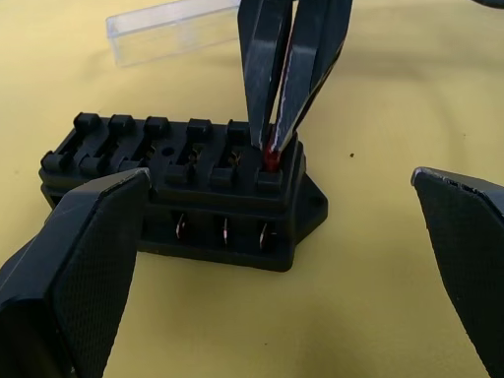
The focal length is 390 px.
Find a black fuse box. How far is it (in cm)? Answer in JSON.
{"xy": [218, 209], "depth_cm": 12.1}
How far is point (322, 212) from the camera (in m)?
0.14
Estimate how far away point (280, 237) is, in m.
0.13
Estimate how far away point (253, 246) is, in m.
0.13
